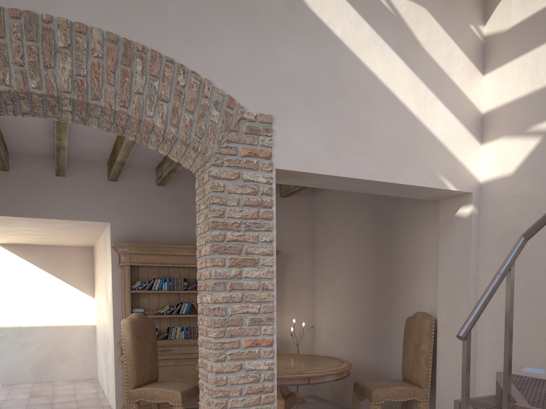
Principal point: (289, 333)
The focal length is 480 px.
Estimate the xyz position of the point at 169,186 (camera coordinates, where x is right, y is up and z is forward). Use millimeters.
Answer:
(-1436, 1758, 5781)

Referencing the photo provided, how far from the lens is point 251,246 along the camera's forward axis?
3.19m

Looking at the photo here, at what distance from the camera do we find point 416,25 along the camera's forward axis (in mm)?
3658

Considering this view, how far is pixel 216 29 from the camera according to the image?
3011mm

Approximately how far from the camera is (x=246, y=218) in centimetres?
316

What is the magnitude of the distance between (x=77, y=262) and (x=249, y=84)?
5948mm

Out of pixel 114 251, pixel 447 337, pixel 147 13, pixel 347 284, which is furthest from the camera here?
pixel 347 284

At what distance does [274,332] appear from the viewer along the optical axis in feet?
10.9

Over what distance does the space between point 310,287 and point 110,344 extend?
2.73 metres

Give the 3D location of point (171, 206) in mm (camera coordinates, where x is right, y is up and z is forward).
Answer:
(-1411, 1523, 5808)

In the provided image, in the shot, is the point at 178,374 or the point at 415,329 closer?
the point at 415,329

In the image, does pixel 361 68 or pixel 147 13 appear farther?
pixel 361 68

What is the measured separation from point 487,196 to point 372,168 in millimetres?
1105

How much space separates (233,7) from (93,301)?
20.2 ft

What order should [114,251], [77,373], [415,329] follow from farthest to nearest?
1. [77,373]
2. [114,251]
3. [415,329]

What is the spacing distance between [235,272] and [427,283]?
2.27m

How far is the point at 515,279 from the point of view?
3.77 meters

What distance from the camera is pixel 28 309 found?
25.6ft

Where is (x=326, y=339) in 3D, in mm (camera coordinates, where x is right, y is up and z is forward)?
(492, -81, 6481)

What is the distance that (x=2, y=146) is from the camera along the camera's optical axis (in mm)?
4508

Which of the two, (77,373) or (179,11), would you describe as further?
(77,373)

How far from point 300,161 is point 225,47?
32.7 inches

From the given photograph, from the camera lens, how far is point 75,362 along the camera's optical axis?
26.8ft
